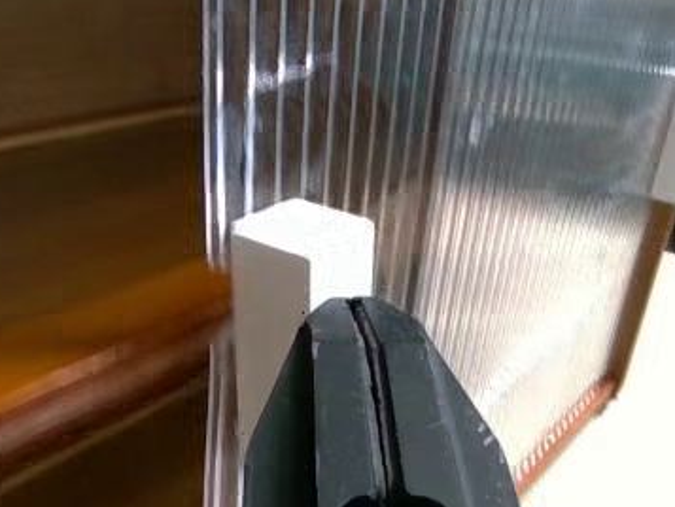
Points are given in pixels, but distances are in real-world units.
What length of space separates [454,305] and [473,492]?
0.414ft

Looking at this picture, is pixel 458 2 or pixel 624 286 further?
pixel 624 286

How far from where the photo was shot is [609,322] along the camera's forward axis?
0.351m

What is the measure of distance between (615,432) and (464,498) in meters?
0.379

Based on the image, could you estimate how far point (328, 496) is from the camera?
6.7cm

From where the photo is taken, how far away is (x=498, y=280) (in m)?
0.214

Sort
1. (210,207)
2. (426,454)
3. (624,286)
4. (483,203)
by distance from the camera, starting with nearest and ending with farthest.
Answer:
1. (426,454)
2. (210,207)
3. (483,203)
4. (624,286)

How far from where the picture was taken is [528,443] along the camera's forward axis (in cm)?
31.3

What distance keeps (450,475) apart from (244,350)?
65 millimetres

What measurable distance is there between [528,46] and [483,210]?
0.133 ft

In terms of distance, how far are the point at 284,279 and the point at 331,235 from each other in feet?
0.035

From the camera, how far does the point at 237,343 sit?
131mm

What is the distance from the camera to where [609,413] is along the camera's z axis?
43.0 cm

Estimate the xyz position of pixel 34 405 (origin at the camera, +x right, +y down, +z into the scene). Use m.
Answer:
(-0.069, 0.035, 0.167)

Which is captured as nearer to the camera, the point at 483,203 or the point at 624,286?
the point at 483,203

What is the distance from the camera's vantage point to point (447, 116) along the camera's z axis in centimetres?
16.1

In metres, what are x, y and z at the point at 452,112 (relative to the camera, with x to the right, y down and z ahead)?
(0.024, -0.030, 0.162)

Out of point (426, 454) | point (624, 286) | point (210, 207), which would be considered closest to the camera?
point (426, 454)

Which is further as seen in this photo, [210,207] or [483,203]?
[483,203]

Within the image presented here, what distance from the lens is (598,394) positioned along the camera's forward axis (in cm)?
39.5

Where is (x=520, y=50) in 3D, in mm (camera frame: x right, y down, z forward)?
(43, -48, 179)

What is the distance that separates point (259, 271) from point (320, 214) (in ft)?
0.051

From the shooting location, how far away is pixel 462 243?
18.7cm
